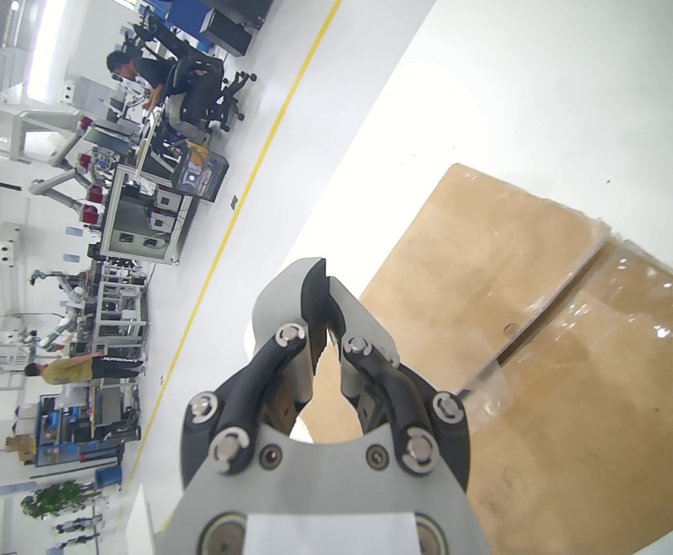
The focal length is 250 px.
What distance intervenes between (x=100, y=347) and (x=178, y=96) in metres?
3.922

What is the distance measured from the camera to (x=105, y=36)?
3497 millimetres

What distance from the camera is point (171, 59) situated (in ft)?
7.551

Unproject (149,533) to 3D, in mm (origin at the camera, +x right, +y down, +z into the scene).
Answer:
(-1016, 1453, 1275)

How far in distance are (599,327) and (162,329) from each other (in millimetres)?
4202

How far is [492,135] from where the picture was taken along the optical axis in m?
0.330

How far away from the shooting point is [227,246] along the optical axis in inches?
90.78

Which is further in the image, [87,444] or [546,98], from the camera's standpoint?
[87,444]

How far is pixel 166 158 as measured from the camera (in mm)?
2458

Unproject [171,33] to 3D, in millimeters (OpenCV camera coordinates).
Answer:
(-1347, -2129, 1978)

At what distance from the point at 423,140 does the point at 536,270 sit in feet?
1.090

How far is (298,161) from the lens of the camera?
66.85 inches

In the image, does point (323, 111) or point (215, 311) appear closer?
point (323, 111)

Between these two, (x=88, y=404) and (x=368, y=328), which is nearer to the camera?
(x=368, y=328)

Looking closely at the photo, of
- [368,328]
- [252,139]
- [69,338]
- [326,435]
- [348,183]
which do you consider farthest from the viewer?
[69,338]

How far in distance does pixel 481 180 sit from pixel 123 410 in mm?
5670

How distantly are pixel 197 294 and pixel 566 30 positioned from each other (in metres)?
2.997

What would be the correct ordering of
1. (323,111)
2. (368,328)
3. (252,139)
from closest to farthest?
(368,328), (323,111), (252,139)

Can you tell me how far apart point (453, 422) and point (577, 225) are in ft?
0.517

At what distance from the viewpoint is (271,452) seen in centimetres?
6.1

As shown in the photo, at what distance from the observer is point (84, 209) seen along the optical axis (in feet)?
8.952

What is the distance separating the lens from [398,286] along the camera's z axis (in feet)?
0.743

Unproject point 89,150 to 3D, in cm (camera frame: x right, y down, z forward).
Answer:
(-267.4, -144.8, 261.5)
